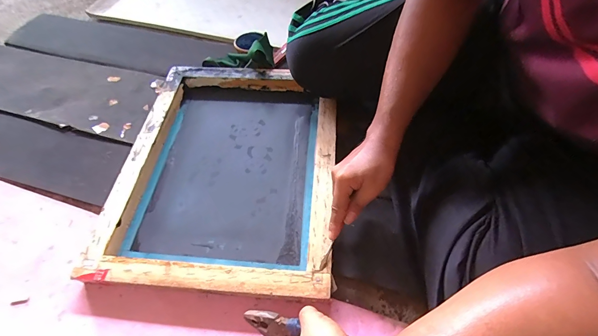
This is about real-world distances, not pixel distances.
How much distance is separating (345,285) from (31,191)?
1.902 ft

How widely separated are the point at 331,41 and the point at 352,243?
350 mm

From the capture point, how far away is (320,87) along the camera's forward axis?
0.646 metres

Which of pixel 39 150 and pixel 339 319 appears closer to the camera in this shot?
pixel 339 319

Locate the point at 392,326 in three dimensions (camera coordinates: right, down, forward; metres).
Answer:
(0.129, 0.220, 0.425)

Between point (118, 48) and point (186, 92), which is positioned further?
point (118, 48)

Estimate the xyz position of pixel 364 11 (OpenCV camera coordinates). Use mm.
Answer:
(105, -253, 497)

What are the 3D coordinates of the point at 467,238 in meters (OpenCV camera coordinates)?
(0.206, 0.086, 0.376)

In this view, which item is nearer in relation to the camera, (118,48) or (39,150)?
(39,150)

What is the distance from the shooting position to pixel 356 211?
447 millimetres

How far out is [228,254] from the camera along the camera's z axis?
491 mm

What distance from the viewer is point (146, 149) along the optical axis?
1.858 ft

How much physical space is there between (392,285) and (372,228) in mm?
90

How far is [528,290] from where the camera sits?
0.880ft

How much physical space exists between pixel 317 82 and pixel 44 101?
616 mm

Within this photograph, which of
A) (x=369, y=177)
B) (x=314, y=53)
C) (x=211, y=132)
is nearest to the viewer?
(x=369, y=177)

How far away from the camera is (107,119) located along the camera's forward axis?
65.1 cm

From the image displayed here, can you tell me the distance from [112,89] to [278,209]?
0.494 meters

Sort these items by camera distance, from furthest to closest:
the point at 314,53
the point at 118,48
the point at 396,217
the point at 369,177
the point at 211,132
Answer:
the point at 118,48
the point at 211,132
the point at 314,53
the point at 396,217
the point at 369,177

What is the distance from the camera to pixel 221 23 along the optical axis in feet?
2.776

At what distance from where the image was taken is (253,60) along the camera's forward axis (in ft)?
2.224

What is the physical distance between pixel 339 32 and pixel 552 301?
45.9 cm

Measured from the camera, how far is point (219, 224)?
1.701 ft
